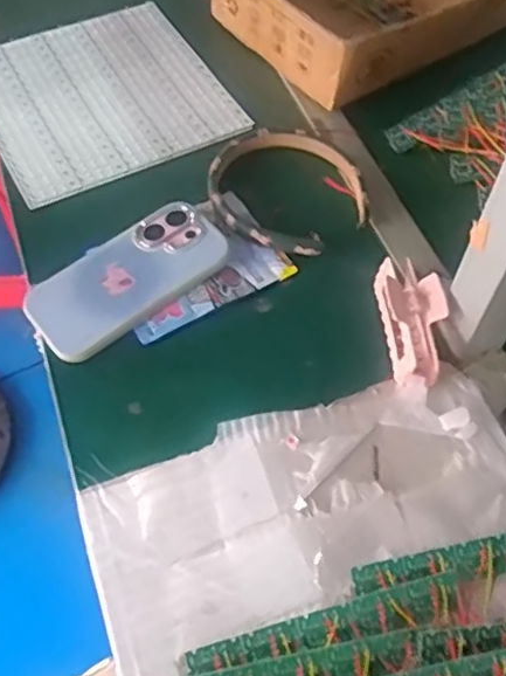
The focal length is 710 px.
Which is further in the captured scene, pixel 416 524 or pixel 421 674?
pixel 416 524

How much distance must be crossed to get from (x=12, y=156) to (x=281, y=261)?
278mm

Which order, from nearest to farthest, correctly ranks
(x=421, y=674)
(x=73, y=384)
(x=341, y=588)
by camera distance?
(x=421, y=674)
(x=341, y=588)
(x=73, y=384)

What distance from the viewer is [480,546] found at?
1.499ft

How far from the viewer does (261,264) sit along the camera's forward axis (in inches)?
23.61

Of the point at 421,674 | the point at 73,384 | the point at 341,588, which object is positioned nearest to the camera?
the point at 421,674

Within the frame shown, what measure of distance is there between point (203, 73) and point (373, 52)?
0.611 ft

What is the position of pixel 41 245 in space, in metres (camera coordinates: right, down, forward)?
(-0.204, -0.090, 0.688)

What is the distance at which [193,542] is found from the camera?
0.472 meters

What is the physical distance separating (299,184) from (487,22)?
0.305 metres

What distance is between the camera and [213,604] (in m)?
0.451

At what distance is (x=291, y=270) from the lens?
1.944 feet

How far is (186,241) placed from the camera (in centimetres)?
59.2

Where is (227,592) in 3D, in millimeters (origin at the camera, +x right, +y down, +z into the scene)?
(-16, 163, 454)

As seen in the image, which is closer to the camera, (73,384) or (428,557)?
(428,557)

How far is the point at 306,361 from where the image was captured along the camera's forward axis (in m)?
0.559

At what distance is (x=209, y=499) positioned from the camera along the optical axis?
48.4cm

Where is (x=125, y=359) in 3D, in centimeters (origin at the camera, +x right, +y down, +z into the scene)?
(-10.0, 1.7, 55.7)

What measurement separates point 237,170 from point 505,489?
0.363m

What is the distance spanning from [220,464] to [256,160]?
0.305 meters

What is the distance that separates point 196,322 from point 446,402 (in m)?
0.205

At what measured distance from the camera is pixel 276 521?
0.478 meters

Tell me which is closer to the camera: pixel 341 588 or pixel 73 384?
pixel 341 588
